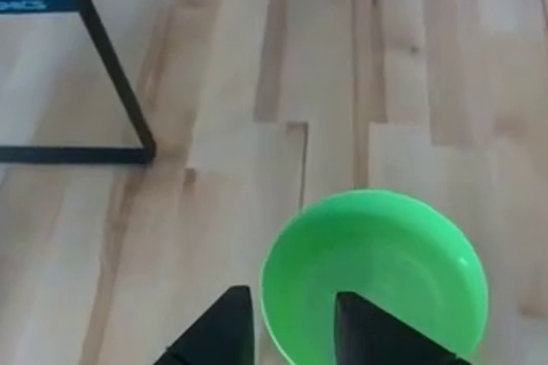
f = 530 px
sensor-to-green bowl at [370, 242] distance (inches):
13
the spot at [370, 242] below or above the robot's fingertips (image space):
above
